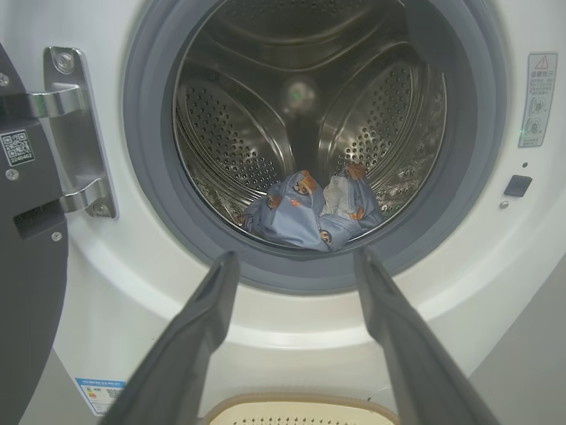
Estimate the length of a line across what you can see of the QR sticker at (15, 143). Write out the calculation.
Physical size ≈ 2.0 cm
Endpoints: (12, 131), (22, 163)
Apparent size = √((22 - 12)² + (163 - 131)²) = 34 px
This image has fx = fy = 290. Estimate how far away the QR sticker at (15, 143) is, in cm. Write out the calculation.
Depth = focal length × physical size / apparent size = 290 × 2.0 / 34 = 17.1 cm
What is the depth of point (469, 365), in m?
0.403
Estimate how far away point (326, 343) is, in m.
0.359
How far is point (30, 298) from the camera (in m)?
0.198
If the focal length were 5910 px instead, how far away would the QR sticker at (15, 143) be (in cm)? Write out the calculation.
Depth = focal length × physical size / apparent size = 5910 × 2.0 / 34 = 347.6 cm
